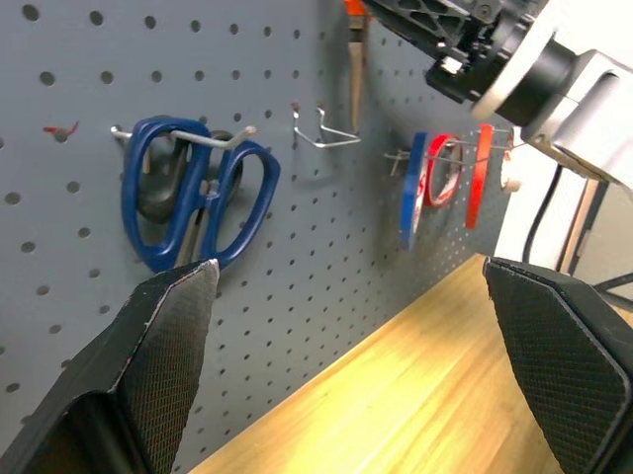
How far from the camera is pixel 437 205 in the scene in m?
0.464

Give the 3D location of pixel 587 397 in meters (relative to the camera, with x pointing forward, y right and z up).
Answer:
(0.065, 0.046, -0.027)

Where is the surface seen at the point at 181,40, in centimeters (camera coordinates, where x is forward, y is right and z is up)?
(20.1, -6.9, 10.3)

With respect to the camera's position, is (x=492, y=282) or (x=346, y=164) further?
(x=346, y=164)

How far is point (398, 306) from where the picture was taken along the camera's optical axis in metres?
0.509

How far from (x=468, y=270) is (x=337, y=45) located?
461 millimetres

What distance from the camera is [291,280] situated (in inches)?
13.09

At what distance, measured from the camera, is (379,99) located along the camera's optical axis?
0.332 metres

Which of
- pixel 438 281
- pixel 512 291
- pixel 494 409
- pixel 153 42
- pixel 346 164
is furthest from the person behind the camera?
pixel 438 281

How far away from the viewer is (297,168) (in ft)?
0.952

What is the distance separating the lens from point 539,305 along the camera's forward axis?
0.078 meters

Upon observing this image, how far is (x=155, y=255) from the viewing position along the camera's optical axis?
0.193 metres

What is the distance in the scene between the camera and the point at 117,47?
0.596 ft

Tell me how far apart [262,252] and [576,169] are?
0.712 ft

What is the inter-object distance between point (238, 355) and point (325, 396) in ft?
0.411

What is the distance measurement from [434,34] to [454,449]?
340mm

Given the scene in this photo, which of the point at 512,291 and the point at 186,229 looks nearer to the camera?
the point at 512,291

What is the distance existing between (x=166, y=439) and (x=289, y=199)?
0.236 meters

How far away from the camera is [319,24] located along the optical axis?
0.855 ft

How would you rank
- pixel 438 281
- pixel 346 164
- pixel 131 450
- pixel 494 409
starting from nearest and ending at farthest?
1. pixel 131 450
2. pixel 346 164
3. pixel 494 409
4. pixel 438 281

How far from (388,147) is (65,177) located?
0.876 feet

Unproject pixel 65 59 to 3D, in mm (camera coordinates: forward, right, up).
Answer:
(169, -109, 79)

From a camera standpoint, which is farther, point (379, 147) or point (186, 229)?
point (379, 147)
